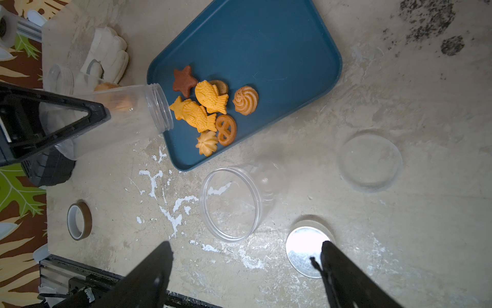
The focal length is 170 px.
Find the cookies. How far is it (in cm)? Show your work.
Pixel: (209, 96)
Edge pixels: (195, 86), (226, 110)
Size in the image = √((226 - 195)² + (110 - 86)²) = 39 px
Real size ≈ 6.1 cm
Distance = focal length × real size / size in the image = 170 × 6.1 / 39 = 26.6 cm
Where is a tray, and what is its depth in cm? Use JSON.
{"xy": [266, 39], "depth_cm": 26.1}
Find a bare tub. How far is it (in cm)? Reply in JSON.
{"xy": [231, 202], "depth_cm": 15.7}
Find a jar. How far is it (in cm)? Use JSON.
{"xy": [133, 112], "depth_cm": 21.3}
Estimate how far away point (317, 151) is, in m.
0.236
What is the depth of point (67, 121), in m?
0.183
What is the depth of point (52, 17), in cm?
54.7
